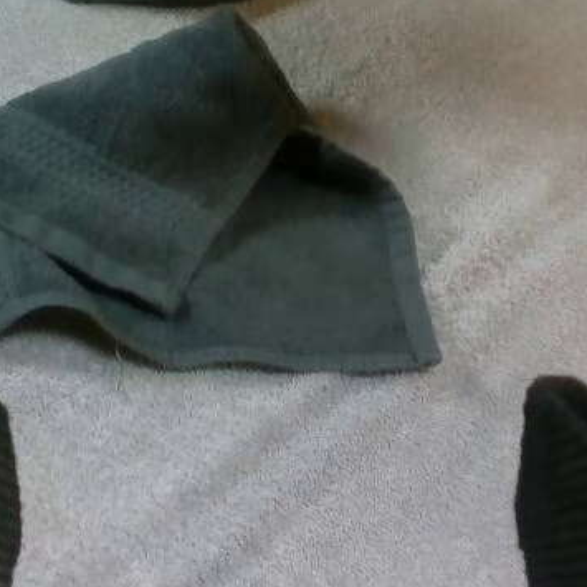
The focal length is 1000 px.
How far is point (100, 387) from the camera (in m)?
0.445
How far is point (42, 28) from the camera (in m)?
0.571
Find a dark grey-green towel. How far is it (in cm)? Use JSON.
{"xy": [161, 192], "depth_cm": 48.8}
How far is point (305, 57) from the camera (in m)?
0.594
